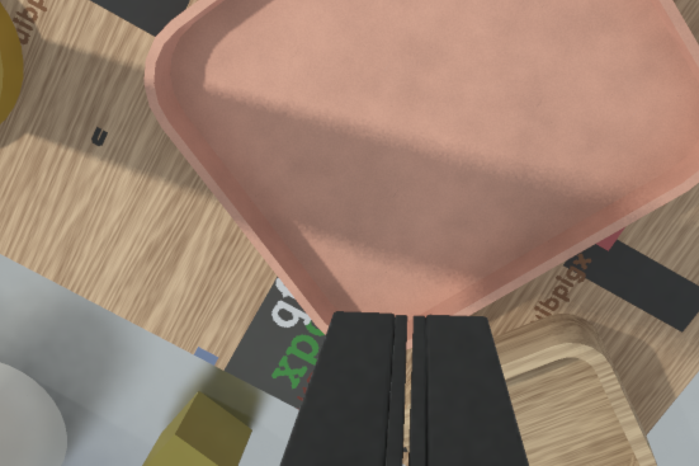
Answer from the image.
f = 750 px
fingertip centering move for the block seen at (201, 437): 0.109 m left, then 0.194 m down
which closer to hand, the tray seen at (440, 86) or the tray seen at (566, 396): The tray seen at (440, 86)
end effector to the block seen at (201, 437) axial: 0.224 m
